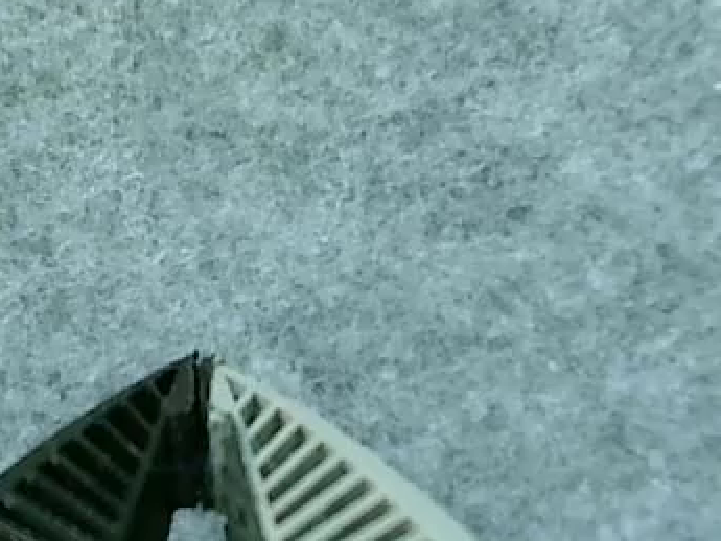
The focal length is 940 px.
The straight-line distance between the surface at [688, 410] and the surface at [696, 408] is 1 mm.
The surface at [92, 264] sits 128 mm from the camera.
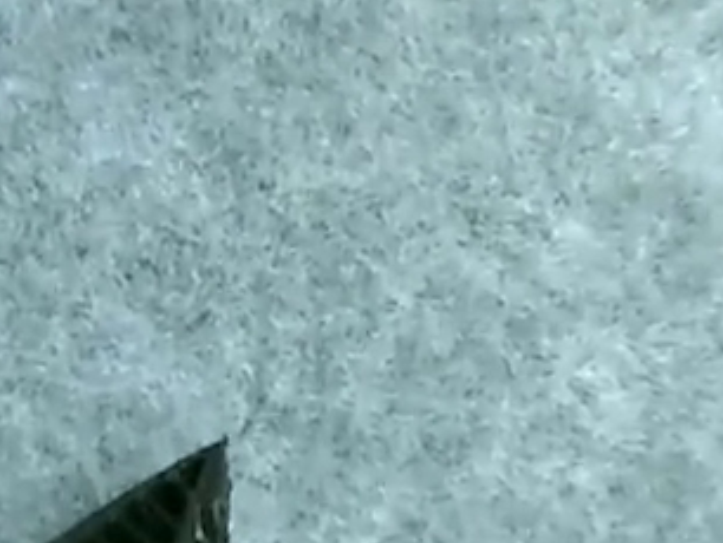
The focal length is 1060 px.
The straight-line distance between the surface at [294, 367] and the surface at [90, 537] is 32 mm.
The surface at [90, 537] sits 105 mm from the camera.
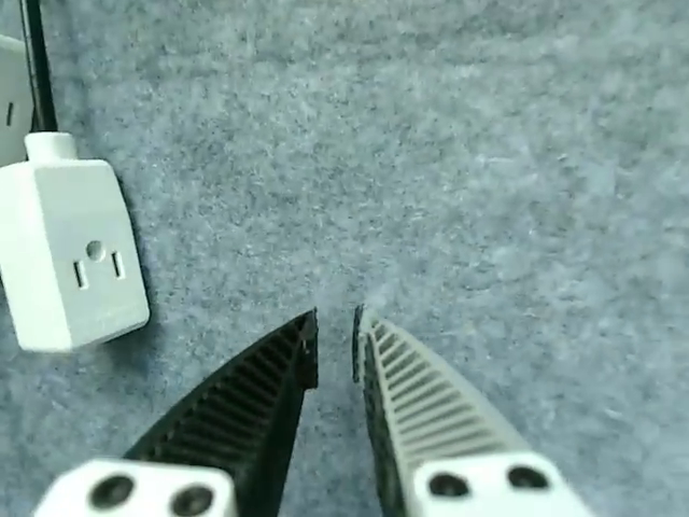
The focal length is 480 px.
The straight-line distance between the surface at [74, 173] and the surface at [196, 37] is 47 mm.
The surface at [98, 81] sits 136 mm from the camera.
